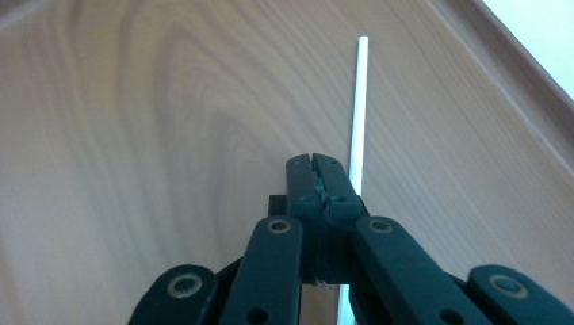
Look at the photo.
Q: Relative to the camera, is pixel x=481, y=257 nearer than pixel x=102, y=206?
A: yes
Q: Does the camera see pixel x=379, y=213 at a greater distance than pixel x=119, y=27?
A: no
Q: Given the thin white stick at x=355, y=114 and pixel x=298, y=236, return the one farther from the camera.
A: the thin white stick at x=355, y=114
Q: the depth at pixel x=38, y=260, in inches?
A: 5.3 inches
